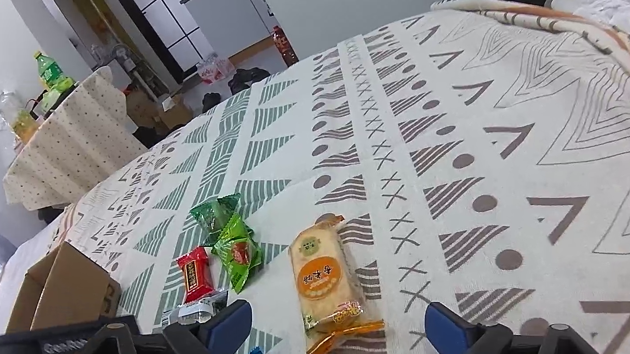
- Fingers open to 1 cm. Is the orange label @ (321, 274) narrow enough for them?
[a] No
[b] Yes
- a
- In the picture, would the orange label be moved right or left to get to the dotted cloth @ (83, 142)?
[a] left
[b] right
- a
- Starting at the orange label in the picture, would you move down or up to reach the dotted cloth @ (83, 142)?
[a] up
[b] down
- a
